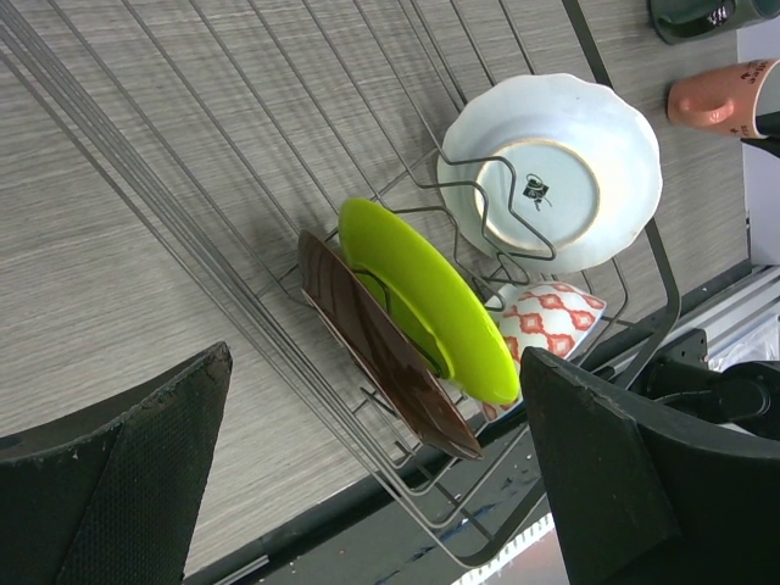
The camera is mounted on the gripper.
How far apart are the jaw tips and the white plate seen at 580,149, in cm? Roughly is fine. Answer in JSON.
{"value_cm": 21}

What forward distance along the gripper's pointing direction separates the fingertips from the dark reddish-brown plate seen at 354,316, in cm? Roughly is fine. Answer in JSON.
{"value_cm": 5}

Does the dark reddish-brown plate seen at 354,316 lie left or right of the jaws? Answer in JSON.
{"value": "left"}

